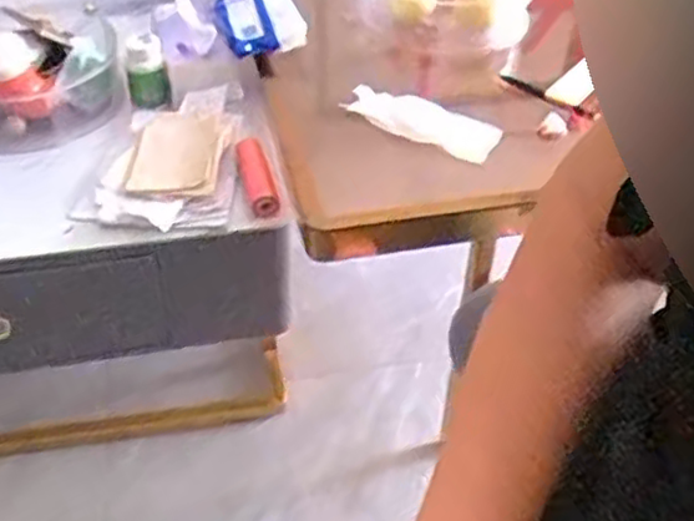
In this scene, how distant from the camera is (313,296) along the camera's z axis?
1233 millimetres

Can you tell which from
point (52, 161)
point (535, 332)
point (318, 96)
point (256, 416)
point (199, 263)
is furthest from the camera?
point (318, 96)

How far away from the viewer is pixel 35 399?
39.71 inches

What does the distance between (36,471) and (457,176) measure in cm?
101.0

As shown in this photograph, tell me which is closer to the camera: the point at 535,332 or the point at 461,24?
the point at 535,332

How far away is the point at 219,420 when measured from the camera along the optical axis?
106.1 centimetres

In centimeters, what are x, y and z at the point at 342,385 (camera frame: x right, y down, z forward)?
(-0.7, 17.0, 108.5)

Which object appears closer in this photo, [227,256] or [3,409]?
[227,256]

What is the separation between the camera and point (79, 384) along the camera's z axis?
1.04m

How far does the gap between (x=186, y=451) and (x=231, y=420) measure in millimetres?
71

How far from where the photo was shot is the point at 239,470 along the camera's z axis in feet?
3.31

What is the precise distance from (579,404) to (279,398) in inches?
28.51

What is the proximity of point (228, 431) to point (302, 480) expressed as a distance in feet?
0.40

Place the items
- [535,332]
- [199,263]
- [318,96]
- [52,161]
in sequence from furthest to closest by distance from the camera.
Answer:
1. [318,96]
2. [52,161]
3. [199,263]
4. [535,332]

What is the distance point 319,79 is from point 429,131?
647 millimetres

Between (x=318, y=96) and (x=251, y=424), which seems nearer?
(x=251, y=424)

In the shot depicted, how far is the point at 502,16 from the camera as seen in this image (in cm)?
101.1

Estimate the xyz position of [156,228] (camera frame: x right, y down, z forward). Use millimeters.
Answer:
(-199, -33, 821)

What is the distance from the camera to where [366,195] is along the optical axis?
1.58m

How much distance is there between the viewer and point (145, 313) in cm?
88.2

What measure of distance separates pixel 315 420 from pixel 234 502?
0.484 feet

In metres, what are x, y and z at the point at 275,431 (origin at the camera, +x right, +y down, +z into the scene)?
(-0.093, 0.223, 1.041)

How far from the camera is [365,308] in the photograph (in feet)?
4.23
